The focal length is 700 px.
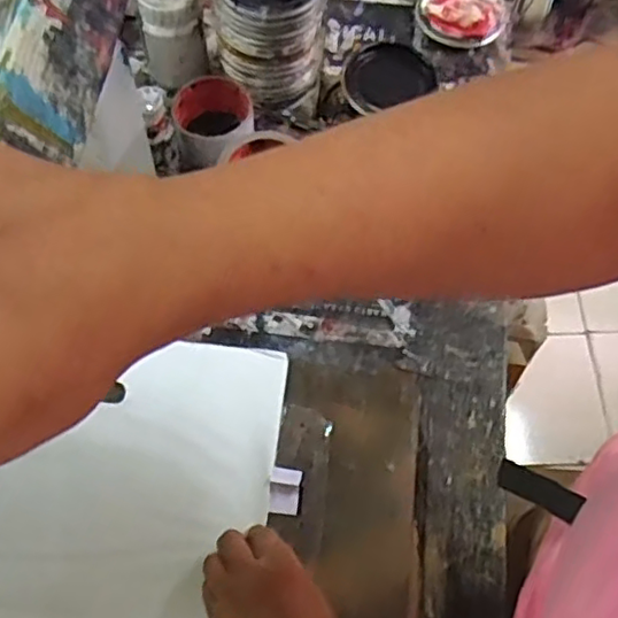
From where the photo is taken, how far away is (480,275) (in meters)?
0.28

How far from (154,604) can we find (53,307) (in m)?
0.46

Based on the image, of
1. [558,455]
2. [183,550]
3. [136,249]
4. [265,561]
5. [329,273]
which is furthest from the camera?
[558,455]

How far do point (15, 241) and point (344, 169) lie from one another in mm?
108

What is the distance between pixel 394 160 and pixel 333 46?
2.203 feet

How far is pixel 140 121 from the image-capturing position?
0.64 metres

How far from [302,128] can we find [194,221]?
580 mm

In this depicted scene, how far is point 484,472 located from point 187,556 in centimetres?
27.5

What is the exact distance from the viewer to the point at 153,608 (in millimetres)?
570

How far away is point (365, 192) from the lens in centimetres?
24.0

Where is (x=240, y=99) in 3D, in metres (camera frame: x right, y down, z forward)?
(-0.072, -0.217, 0.754)

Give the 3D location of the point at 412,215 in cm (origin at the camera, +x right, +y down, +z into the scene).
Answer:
(3.6, -3.2, 25.0)

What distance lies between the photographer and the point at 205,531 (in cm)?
59.0

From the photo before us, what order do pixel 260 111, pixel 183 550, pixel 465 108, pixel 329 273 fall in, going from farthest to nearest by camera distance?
pixel 260 111 > pixel 183 550 > pixel 465 108 > pixel 329 273

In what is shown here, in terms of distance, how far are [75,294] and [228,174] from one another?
0.07m

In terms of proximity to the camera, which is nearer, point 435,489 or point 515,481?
point 515,481

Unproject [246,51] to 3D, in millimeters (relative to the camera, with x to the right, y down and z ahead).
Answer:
(-63, -252, 715)

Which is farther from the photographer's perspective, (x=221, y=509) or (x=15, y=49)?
(x=221, y=509)

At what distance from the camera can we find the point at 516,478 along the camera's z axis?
0.55 meters

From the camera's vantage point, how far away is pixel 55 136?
0.26 metres

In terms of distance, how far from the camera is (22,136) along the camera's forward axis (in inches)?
9.80

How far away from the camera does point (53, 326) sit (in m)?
0.19

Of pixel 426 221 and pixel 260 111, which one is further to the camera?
pixel 260 111
